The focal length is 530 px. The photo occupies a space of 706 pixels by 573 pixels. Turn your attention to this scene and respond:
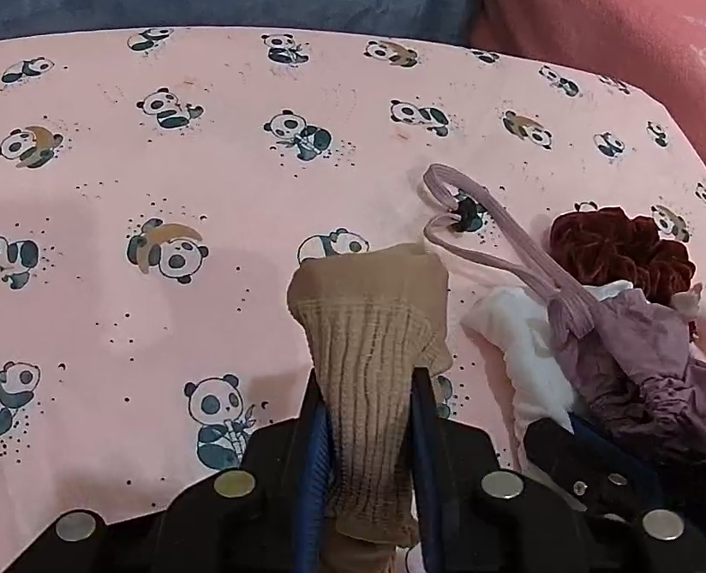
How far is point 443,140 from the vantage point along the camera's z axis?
27.7cm

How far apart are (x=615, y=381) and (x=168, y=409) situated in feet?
0.539

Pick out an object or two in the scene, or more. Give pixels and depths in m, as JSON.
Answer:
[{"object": "panda-print tabletop", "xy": [18, 168], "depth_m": 0.212}, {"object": "beige sock", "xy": [370, 365], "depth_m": 0.106}]

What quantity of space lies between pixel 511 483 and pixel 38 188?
227mm

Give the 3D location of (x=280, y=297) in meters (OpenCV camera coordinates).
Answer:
(-0.029, 0.005, 0.208)

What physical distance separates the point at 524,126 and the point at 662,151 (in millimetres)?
136

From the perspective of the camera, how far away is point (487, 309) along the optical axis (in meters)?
0.214

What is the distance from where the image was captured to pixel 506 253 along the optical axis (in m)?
0.246

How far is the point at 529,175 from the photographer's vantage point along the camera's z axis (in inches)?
11.05

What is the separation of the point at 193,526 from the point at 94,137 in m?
0.218

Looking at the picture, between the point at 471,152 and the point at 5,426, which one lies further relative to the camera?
the point at 471,152

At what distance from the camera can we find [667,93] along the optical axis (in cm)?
42.3

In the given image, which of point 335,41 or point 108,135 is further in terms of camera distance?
point 335,41

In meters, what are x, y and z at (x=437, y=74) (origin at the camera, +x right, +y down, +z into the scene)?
(0.053, -0.134, 0.312)

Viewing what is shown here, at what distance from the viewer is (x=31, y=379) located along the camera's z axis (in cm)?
16.7

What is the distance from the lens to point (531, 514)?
0.231 feet

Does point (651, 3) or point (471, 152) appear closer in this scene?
point (471, 152)

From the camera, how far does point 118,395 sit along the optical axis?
6.82 inches
